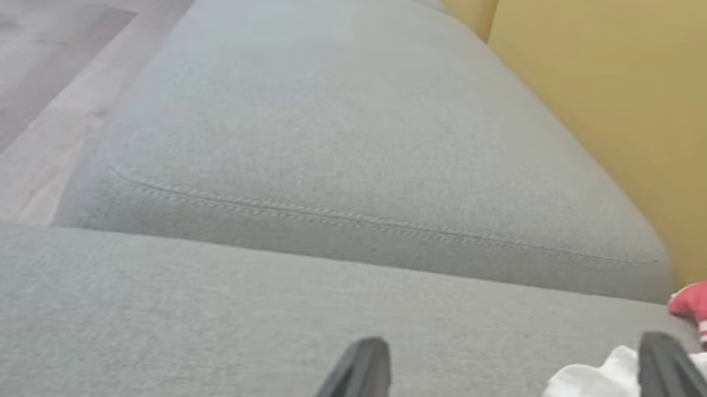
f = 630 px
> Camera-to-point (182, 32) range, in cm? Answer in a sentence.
I'd say 88.4 cm.
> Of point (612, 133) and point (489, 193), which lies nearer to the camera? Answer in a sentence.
Point (489, 193) sits closer.
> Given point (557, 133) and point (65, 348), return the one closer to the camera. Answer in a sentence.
Pretty sure it's point (65, 348).
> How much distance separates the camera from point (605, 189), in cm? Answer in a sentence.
Point (605, 189) sits about 66.4 cm away.
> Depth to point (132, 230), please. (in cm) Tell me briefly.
Around 51.3 cm.
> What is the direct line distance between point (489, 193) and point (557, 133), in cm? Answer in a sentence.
It's about 27.4 cm.
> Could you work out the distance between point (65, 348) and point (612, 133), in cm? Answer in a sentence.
That's roughly 76.5 cm.
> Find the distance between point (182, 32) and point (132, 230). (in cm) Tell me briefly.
Estimated: 43.6 cm.
